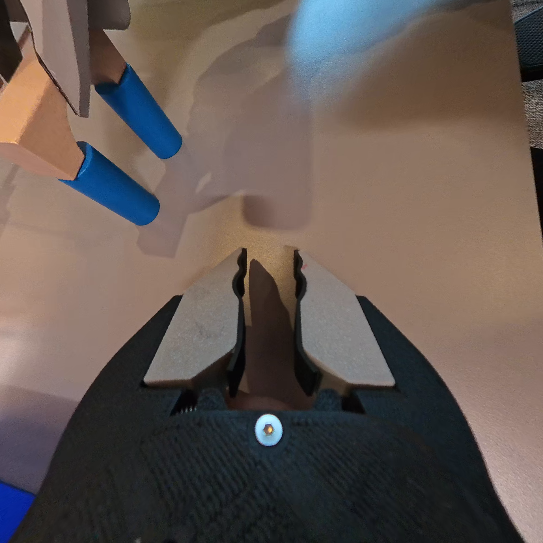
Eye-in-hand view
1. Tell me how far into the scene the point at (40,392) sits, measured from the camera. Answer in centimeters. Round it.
18 centimeters
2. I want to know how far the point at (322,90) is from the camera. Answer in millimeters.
189 millimeters
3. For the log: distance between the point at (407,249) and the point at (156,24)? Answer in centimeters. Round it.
38 centimeters
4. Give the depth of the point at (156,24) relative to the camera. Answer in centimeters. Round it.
27 centimeters
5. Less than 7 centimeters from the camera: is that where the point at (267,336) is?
No
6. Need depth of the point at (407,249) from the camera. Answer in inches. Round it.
6 inches
